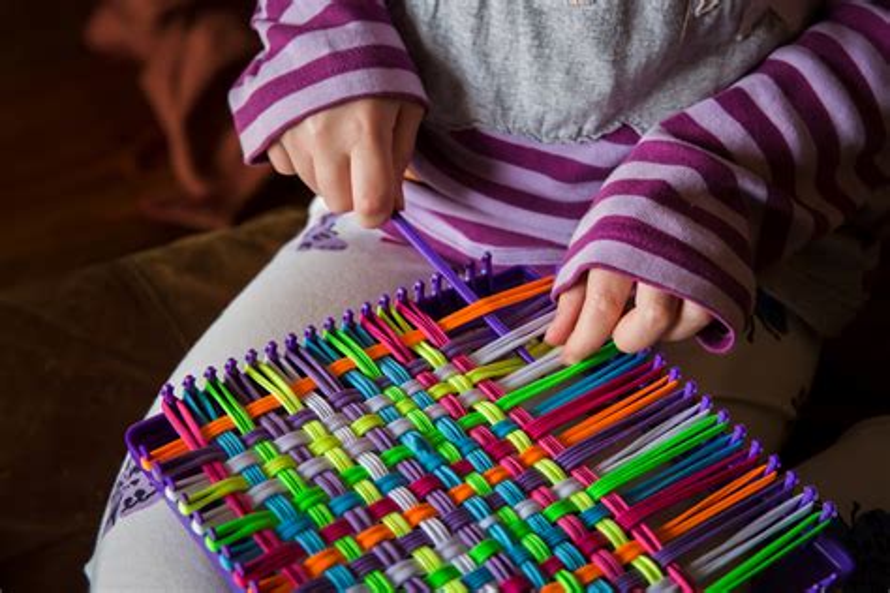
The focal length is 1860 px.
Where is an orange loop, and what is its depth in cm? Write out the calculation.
Position in the image: (368, 351)
Opposite edges: (143, 464), (549, 276)
Size in pixels = √((549 - 143)² + (464 - 276)²) = 447 px
Physical size ≈ 16.6 cm
Depth = focal length × physical size / size in pixels = 1860 × 16.6 / 447 = 69.1 cm
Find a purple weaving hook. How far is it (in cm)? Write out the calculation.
Position in the image: (451, 276)
Opposite edges: (393, 214), (532, 361)
Size in pixels = √((532 - 393)² + (361 - 214)²) = 202 px
Physical size ≈ 7.9 cm
Depth = focal length × physical size / size in pixels = 1860 × 7.9 / 202 = 72.7 cm
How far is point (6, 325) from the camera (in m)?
0.912
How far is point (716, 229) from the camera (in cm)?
69.6
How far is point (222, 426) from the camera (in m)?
0.649
